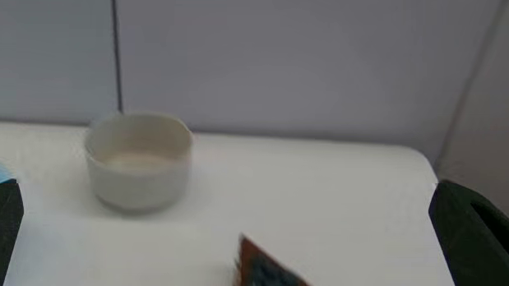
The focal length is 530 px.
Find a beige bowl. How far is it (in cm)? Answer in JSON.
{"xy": [139, 143], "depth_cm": 59.7}
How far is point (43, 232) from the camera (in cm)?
53.2
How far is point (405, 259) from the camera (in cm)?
51.0
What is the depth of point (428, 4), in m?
0.548
